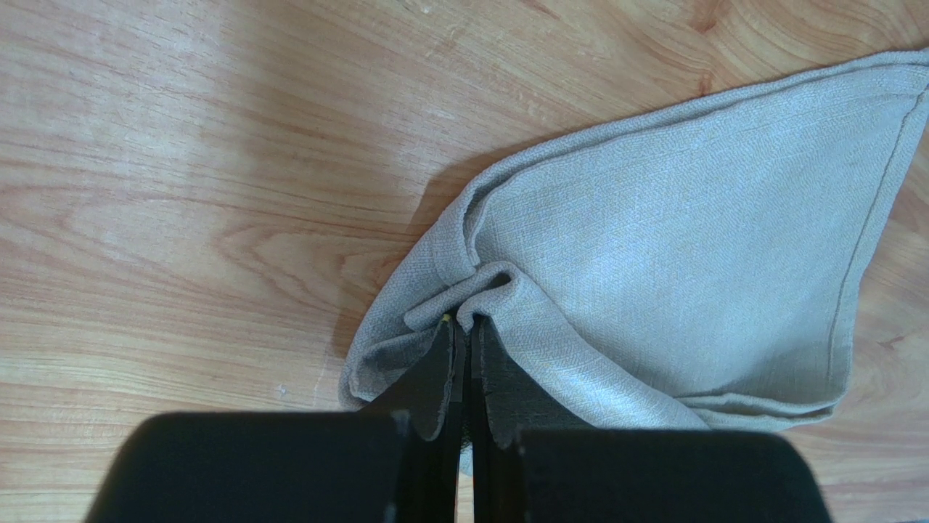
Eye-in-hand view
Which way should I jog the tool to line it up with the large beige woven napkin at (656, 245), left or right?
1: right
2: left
1
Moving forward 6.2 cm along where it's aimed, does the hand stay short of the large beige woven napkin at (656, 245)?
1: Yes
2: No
2
